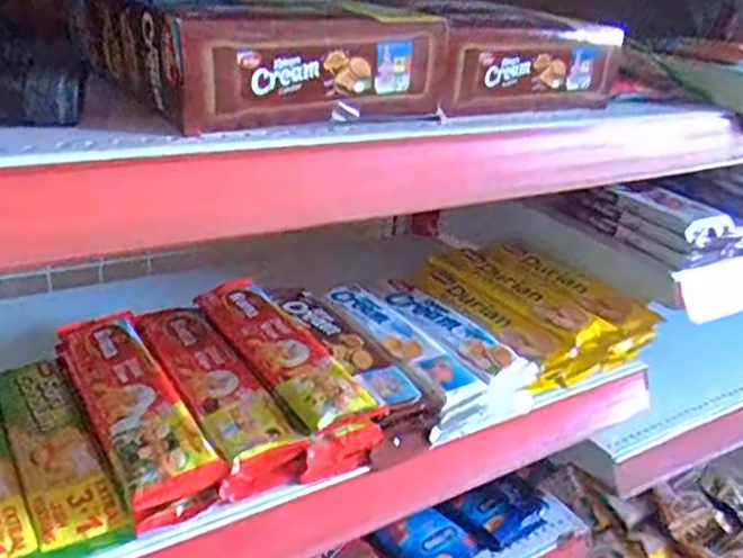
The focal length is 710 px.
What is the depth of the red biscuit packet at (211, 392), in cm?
52.1
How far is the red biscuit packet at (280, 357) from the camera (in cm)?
54.1
